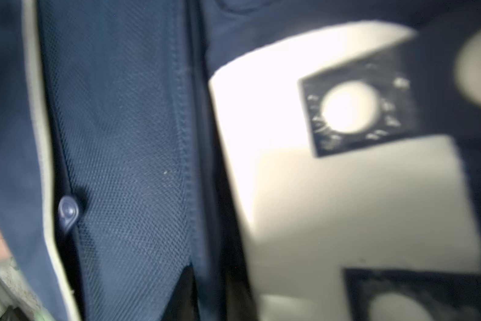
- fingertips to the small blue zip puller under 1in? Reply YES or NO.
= NO
